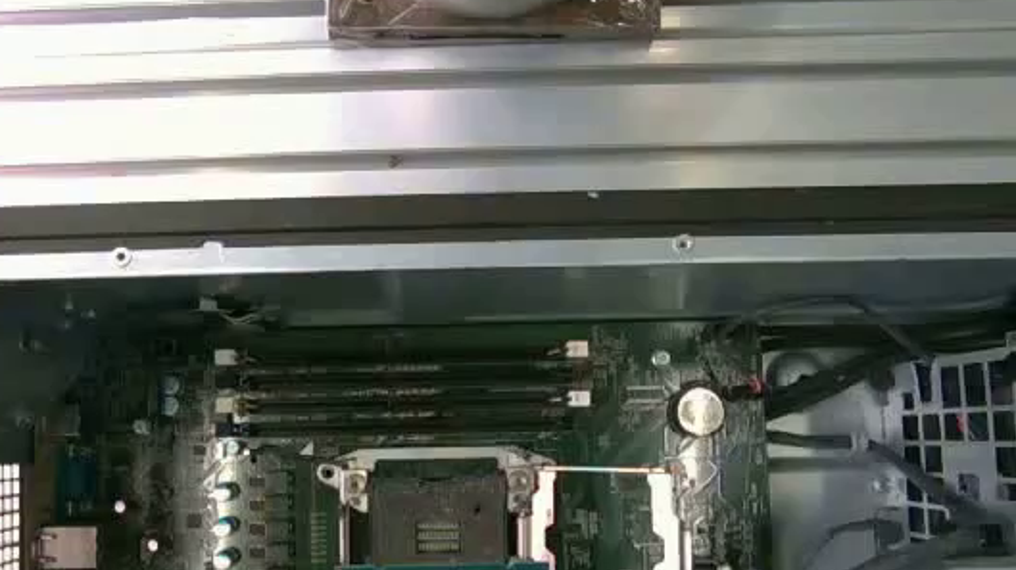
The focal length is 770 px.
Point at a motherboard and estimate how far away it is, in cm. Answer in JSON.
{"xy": [235, 461], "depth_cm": 33.2}
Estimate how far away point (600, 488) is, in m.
0.33
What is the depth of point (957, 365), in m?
0.30
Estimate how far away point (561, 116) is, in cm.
36.3
